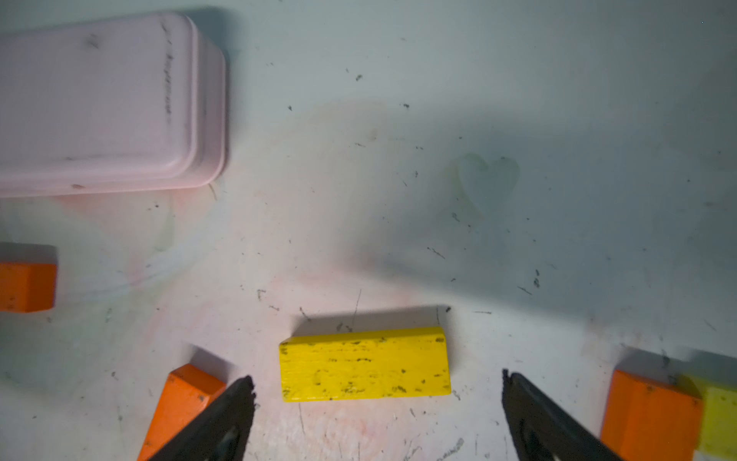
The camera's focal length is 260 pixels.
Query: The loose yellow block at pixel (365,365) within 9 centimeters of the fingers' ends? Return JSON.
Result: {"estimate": true}
